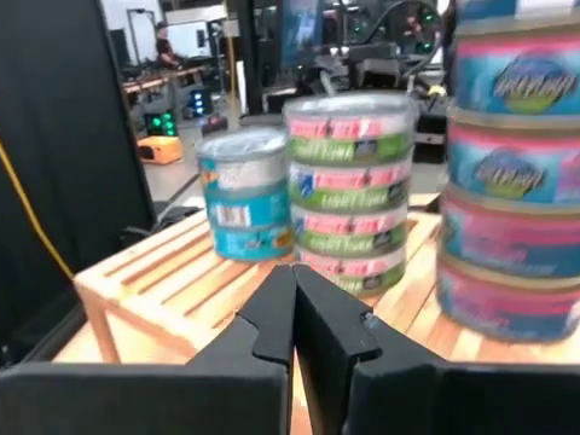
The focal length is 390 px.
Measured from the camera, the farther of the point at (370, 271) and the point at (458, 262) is the point at (370, 271).
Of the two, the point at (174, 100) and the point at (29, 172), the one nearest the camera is the point at (29, 172).
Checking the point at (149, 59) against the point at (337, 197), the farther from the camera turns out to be the point at (149, 59).
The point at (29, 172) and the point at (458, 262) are 1.83 metres apart.
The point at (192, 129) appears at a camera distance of 5.62 metres.
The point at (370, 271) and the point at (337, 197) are 0.06 metres apart.
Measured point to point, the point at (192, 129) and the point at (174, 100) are 0.47 metres apart.
